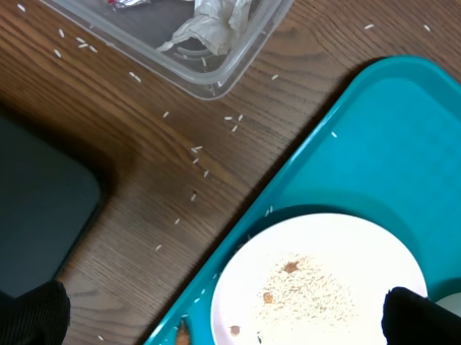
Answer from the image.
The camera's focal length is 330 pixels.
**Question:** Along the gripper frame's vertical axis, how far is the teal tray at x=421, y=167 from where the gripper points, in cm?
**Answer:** 3.8cm down.

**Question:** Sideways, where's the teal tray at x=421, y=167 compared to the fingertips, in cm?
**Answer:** 16.5cm to the right.

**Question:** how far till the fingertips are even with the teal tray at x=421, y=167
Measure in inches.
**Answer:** Approximately 7.3in.

